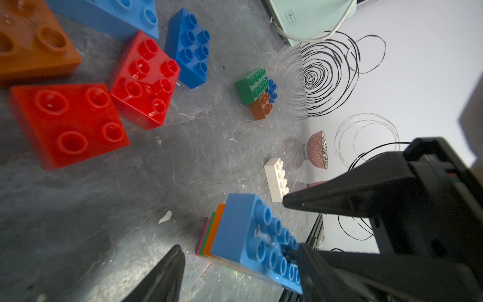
Given the small brown four-stud plastic brick at (x=260, y=107) and the long blue brick at (x=118, y=18), the object closer to the gripper's fingertips is the long blue brick.
In this photo, the way the long blue brick at (x=118, y=18) must go, left or right, to reach the orange brick at (x=39, y=52) is left.
the small brown four-stud plastic brick at (x=260, y=107) is the destination; in depth from the camera, the orange brick at (x=39, y=52) goes farther
